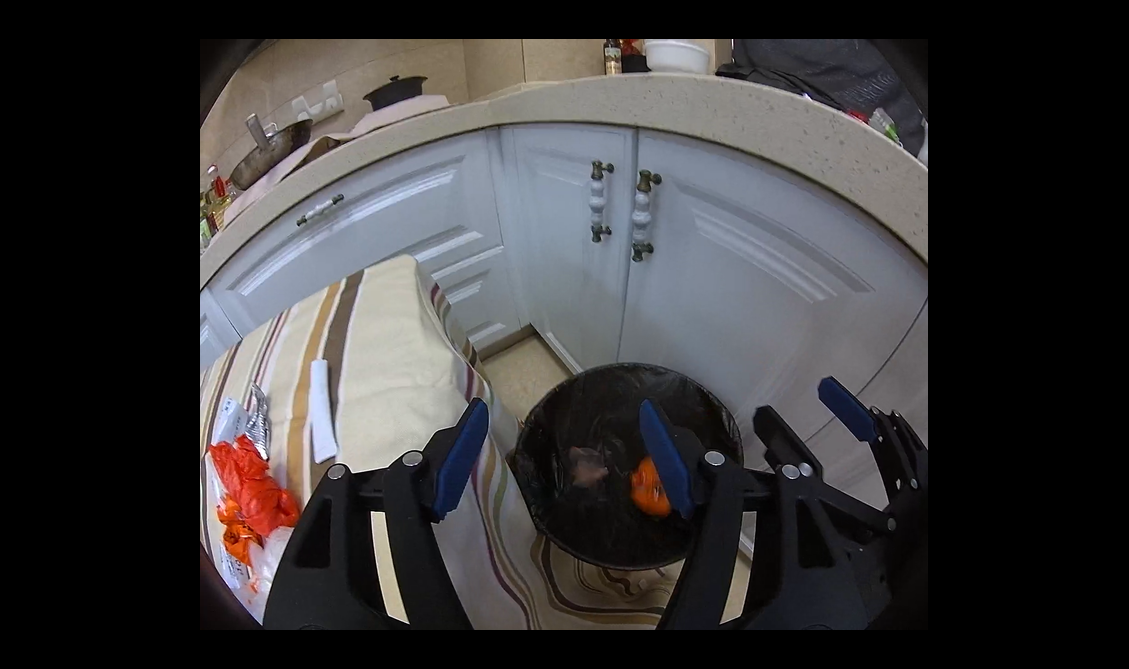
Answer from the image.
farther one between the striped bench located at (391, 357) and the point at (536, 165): The point at (536, 165)
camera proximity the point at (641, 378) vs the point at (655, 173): The point at (655, 173)
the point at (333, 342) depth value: 19.4 cm
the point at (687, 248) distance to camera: 28.5 cm
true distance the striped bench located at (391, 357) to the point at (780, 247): 33.4 cm
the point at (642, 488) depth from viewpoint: 30.1 cm
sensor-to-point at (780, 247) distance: 18.7 cm
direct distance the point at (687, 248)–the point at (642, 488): 29.1 cm
